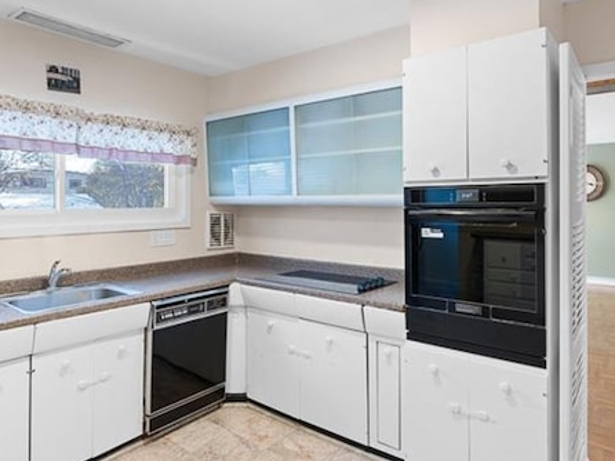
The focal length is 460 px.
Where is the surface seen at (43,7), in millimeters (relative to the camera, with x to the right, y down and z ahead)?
(-1376, -1159, 2231)

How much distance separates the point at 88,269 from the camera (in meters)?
2.85

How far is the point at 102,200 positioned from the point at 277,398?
5.62ft

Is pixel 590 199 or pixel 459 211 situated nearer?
pixel 459 211

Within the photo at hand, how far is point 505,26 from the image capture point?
2039 mm

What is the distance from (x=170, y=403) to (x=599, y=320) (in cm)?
512

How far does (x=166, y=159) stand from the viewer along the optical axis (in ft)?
10.8

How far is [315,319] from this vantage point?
266 cm

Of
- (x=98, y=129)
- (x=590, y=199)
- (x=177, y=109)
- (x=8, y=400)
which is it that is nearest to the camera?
(x=8, y=400)

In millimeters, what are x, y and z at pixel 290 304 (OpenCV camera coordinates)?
(-109, 433, 2752)

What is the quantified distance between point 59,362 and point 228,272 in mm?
1357

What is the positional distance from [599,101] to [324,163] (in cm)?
368

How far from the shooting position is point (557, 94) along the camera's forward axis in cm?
195

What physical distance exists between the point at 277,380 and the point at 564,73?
2.20 meters

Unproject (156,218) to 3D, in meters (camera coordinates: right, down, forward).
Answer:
(-1.11, -0.09, 3.30)

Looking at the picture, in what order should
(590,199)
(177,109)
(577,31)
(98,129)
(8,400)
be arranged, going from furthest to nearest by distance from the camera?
(590,199)
(177,109)
(98,129)
(577,31)
(8,400)

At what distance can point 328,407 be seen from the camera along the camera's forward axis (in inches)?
105

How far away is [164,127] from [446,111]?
6.71 ft

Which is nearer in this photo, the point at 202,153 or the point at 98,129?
the point at 98,129

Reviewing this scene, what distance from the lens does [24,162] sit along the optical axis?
102 inches

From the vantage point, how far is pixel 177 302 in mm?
2684

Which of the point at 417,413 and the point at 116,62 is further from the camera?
the point at 116,62

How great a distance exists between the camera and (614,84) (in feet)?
9.51
